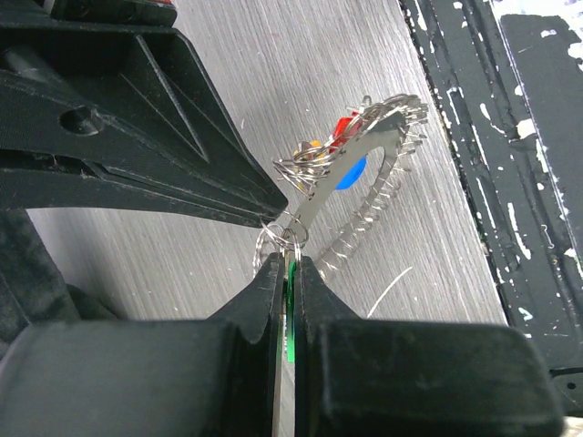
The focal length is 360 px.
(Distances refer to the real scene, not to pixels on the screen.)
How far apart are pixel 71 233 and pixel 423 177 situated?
0.451 m

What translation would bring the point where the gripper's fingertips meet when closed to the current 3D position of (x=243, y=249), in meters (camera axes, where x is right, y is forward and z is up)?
(-0.050, 0.244, -0.016)

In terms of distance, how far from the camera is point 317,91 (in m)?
0.340

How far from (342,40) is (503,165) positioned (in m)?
0.178

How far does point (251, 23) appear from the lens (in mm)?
351

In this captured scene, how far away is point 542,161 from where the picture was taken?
28.5 cm

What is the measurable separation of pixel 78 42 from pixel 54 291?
0.353 meters

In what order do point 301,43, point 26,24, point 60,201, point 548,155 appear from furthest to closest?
point 301,43 → point 548,155 → point 60,201 → point 26,24

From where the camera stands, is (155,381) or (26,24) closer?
(155,381)

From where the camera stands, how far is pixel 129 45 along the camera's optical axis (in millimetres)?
117

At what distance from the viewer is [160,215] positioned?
425 mm

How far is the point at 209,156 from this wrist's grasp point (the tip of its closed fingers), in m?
0.053

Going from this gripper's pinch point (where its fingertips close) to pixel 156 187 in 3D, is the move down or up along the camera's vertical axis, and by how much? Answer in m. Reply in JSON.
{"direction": "up", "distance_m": 0.028}

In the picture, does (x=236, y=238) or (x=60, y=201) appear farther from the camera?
(x=236, y=238)

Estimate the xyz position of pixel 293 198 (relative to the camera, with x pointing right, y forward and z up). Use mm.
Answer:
(2, 353, 21)

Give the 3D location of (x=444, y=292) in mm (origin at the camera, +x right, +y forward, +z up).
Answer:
(141, 327, -67)

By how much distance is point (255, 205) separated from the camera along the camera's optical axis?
13.5 cm

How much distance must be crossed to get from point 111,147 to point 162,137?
0.072 feet

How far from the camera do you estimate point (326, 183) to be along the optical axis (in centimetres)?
16.3

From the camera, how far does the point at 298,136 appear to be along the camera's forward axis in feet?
1.158

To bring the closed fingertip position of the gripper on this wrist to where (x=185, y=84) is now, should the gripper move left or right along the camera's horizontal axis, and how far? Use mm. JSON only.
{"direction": "left", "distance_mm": 40}

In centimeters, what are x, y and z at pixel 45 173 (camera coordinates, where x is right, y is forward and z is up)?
(-6.8, 9.7, 1.3)

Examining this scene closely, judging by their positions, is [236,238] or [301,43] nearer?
[301,43]

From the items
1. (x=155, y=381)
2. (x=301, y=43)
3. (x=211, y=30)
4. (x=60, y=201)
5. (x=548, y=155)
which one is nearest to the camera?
(x=155, y=381)

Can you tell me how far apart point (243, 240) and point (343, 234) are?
0.113 meters

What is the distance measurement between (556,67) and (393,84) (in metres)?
0.122

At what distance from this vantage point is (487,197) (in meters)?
0.304
